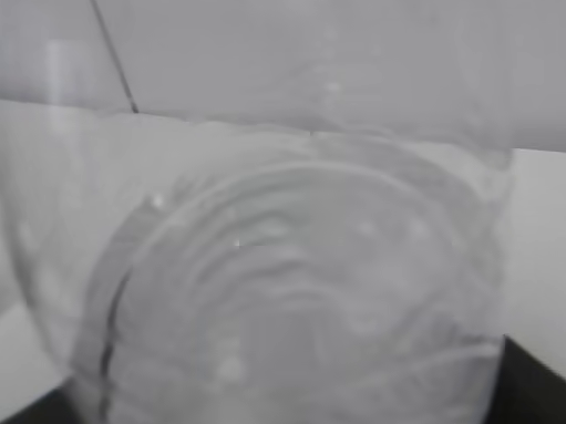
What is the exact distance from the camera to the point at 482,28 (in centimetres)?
31.7

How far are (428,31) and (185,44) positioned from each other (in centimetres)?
20.8

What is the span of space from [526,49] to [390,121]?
0.099 metres

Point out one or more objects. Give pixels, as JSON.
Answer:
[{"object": "bottle", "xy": [289, 329]}]

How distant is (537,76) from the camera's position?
0.317 m

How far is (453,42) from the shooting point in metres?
0.331

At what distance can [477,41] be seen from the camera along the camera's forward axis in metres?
0.322

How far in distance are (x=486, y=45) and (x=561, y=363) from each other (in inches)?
7.70

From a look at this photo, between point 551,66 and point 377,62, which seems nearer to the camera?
point 551,66

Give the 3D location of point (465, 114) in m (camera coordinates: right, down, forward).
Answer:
(0.119, -0.064, 0.348)

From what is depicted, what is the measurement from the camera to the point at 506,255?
26.0 cm

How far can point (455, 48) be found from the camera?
0.332m

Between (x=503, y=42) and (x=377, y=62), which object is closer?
(x=503, y=42)

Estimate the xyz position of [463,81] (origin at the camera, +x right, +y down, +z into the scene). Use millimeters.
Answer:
(115, -83, 340)

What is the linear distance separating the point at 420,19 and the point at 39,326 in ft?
0.932

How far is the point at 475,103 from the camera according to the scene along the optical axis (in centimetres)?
34.3

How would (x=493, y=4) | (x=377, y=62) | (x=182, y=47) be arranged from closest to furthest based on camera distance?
(x=493, y=4)
(x=377, y=62)
(x=182, y=47)

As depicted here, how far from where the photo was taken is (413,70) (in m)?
0.353
